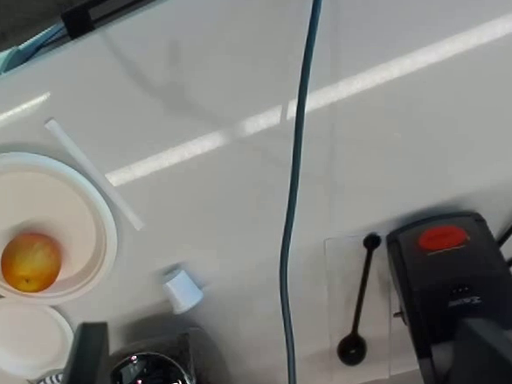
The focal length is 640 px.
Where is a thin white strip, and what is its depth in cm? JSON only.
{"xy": [88, 168], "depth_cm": 79.7}
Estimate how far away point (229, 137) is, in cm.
75.8
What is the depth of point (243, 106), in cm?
73.5
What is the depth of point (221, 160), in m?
0.774
